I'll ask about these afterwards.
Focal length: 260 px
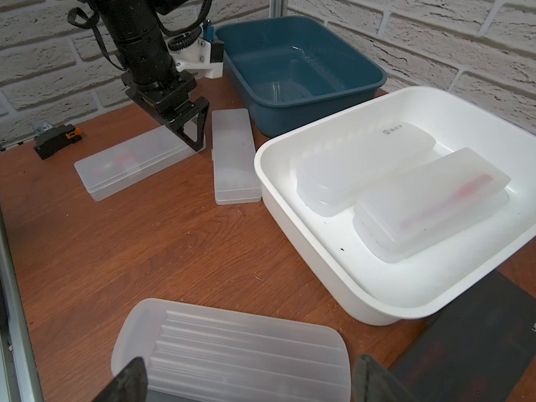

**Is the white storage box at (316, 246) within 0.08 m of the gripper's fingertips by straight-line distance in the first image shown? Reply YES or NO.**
NO

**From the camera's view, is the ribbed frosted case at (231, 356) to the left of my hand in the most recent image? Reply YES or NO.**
YES

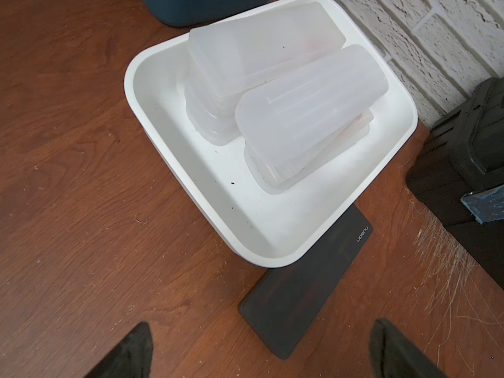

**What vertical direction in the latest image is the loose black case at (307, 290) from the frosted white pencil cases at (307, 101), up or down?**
down

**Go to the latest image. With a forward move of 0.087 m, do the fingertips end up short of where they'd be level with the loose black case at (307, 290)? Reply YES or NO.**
YES

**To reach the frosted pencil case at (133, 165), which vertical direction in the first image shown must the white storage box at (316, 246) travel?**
up

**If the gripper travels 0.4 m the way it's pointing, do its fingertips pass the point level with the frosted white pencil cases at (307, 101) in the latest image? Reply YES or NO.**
YES

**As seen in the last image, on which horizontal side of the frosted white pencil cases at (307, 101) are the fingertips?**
left

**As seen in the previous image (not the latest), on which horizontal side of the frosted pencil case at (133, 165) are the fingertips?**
right

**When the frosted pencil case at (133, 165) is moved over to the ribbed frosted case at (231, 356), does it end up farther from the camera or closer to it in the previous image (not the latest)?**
closer

